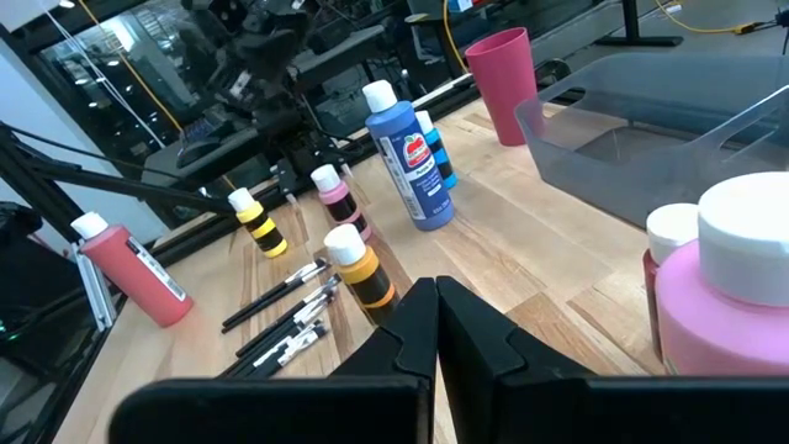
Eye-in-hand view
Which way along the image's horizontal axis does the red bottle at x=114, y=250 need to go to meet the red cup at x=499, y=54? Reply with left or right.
Right.
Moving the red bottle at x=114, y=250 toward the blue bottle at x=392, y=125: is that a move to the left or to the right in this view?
Right.
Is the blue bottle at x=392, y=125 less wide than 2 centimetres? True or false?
False.
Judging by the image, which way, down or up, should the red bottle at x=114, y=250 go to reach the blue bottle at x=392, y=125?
Up.
